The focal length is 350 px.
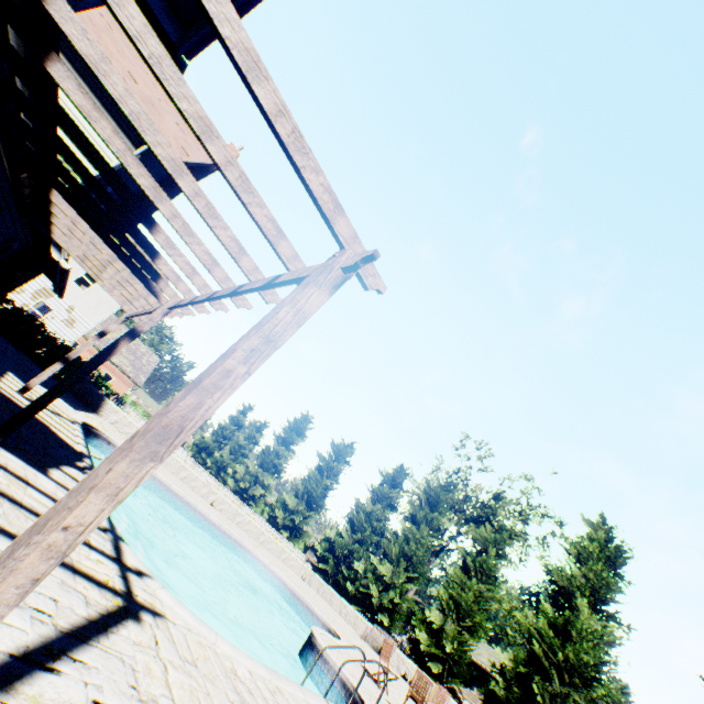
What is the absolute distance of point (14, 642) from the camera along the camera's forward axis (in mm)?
2234

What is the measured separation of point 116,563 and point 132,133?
10.8 metres

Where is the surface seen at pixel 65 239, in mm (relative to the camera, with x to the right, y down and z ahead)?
(-6697, -2635, 8227)

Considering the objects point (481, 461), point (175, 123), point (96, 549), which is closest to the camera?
point (96, 549)

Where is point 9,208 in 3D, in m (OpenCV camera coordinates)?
(-7.38, -3.09, 7.58)

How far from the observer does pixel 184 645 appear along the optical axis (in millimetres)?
3863

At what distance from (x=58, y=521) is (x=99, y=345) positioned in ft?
159

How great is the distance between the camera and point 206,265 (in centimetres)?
415

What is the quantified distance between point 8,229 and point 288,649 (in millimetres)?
17846

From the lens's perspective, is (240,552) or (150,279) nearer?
(150,279)

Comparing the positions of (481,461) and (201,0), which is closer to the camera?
(201,0)

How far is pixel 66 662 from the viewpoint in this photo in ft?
7.91

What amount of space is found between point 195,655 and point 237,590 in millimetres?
16280

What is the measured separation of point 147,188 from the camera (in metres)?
3.74

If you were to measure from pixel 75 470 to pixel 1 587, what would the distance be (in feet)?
21.2

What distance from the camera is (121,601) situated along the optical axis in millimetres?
3670

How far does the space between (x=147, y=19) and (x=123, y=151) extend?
321 centimetres

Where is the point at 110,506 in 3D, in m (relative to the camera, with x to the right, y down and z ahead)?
(-1.08, 0.69, 1.58)

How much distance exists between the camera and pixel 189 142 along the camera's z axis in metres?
13.0

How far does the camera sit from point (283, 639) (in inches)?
606

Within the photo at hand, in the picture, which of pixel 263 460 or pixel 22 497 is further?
pixel 263 460

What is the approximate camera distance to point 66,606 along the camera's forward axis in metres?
2.93

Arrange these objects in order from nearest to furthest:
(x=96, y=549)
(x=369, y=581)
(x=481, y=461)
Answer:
(x=96, y=549)
(x=369, y=581)
(x=481, y=461)
